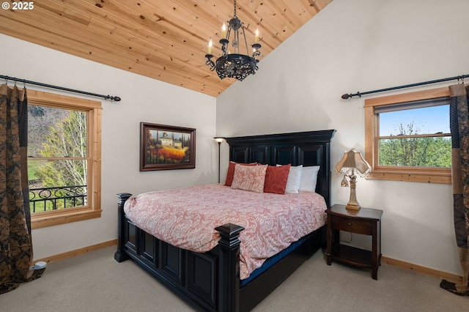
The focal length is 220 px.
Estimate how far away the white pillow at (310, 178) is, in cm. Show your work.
Opposite edges: (311, 166), (307, 191)
Actual span ≈ 37.0 cm
Span in the image = √((311 - 307)² + (191 - 166)²) = 25 px
Depth = focal length · actual span / span in the image = 220 · 37.0 / 25 = 325.6 cm
